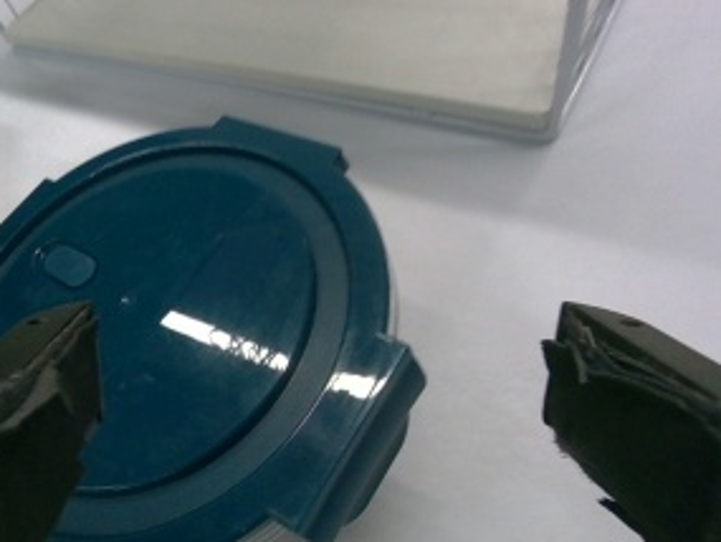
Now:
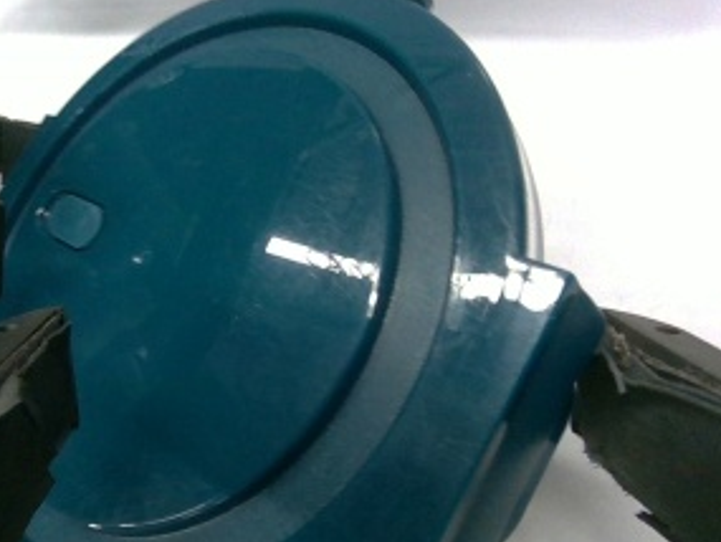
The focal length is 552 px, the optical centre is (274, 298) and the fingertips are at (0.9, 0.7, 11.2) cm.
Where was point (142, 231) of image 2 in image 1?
[130, 282]
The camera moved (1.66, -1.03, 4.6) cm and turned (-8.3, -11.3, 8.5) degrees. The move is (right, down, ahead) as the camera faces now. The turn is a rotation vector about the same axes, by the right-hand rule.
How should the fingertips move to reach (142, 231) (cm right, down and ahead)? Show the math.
Match in image 1: (130, 282)
Lens distortion: small
With the camera's turn undone = (130, 282) rotated by (8.3, 11.3, -8.5) degrees = (234, 216)
Disparity in x = 234 - 142 = 92 px
Pixels from centre = 234 - 274 = -40 px
Depth = (focal length * move right - pixels from centre * move ahead) / disparity = (552 * 1.66 - (-40) * 4.6) / 92 = (916.32 - (-184)) / 92 = 1100.32 / 92 = 12.0 cm
Right of the camera = (x - centre x) * depth / focal length = (142 - 274) * 12.0 / 552 = -2.9 cm
Down from the camera = (y - centre y) * depth / focal length = (231 - 298) * 12.0 / 552 = -1.5 cm
From the fingertips = (right, down, depth) - fingertips = (-2.9, -1.5, 12.0) - (0.9, 0.7, 11.2) = (-3.8, -2.2, 0.8) cm
Would closing now pinch that exact spot? maybe
